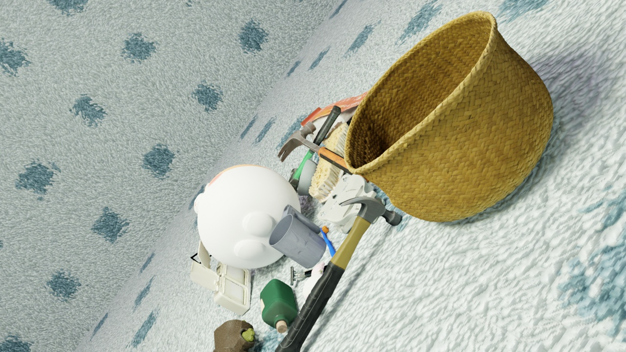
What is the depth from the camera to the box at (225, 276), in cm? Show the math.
Edge pixels: (192, 263), (250, 298)
True size across the view ~ 17.4 cm
Size in pixels = sqrt((250 - 192)**2 + (298 - 263)**2) = 68 px
Focal length ~ 450 px
Distance from the camera = focal length * true size / size in pixels = 450 * 17.4 / 68 = 115.1 cm
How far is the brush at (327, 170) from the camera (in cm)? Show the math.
Edge pixels: (345, 122), (320, 202)
True size across the view ~ 22.8 cm
Size in pixels = sqrt((345 - 320)**2 + (202 - 122)**2) = 84 px
Distance from the camera = focal length * true size / size in pixels = 450 * 22.8 / 84 = 122.1 cm
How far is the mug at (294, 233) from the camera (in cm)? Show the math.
Edge pixels: (277, 223), (324, 253)
True size across the view ~ 12.6 cm
Size in pixels = sqrt((324 - 277)**2 + (253 - 223)**2) = 56 px
Distance from the camera = focal length * true size / size in pixels = 450 * 12.6 / 56 = 101.2 cm
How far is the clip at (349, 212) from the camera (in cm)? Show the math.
Edge pixels: (363, 178), (333, 224)
True size across the view ~ 11.8 cm
Size in pixels = sqrt((363 - 333)**2 + (224 - 178)**2) = 55 px
Distance from the camera = focal length * true size / size in pixels = 450 * 11.8 / 55 = 96.5 cm
